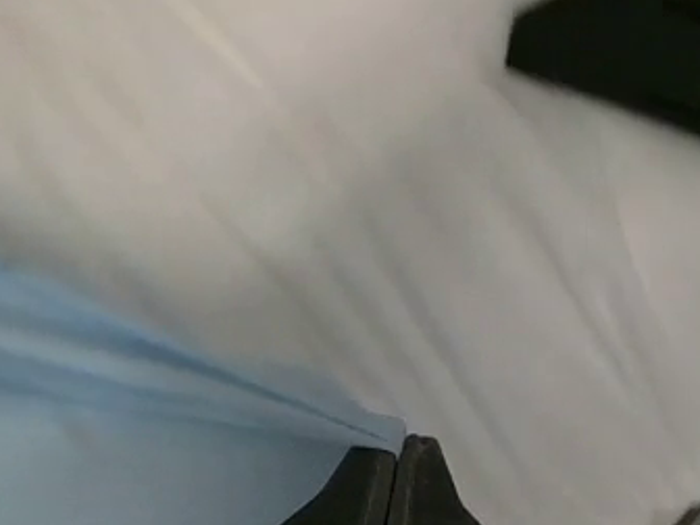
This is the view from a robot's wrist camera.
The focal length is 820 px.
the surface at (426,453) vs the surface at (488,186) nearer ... surface at (426,453)
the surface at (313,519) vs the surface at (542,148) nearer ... surface at (313,519)
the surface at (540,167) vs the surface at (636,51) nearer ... surface at (636,51)
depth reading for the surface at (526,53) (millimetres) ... 183
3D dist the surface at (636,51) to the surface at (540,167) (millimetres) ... 39
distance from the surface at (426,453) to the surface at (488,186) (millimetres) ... 92
